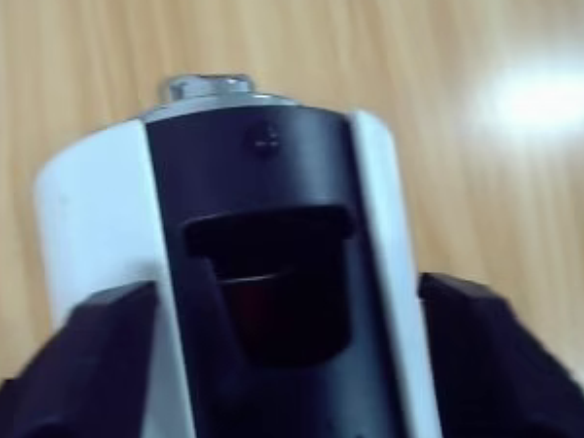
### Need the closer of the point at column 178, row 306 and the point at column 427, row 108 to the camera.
point at column 178, row 306

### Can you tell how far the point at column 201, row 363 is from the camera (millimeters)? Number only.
118

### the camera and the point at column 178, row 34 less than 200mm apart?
no

